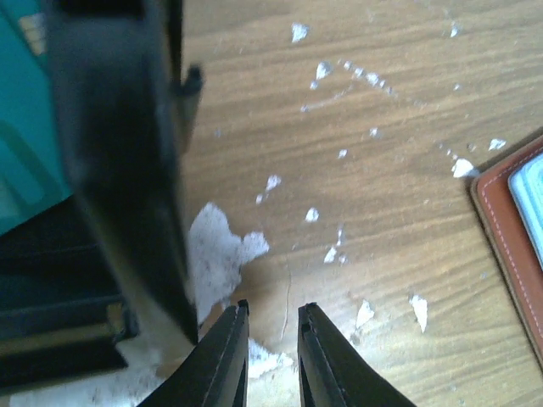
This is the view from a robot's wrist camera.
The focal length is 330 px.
Which half of the photo, left or right, would you crop off to keep the teal credit card at (x=32, y=182)? Answer in JSON.
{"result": "right"}
Would the brown wallet at (x=490, y=194) get closer to the centre if the camera's view shifted left? Answer in JSON.
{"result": "no"}
A sideways reach starts at the brown wallet at (x=490, y=194) and ends at the teal credit card at (x=32, y=182). Which image direction is that, right or left? Answer in JSON.
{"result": "left"}
If depth is the z coordinate along the optical axis, pointing away from the lens, is the depth of the brown wallet at (x=490, y=194) higher than that of the teal credit card at (x=32, y=182)? Answer in JSON.
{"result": "yes"}
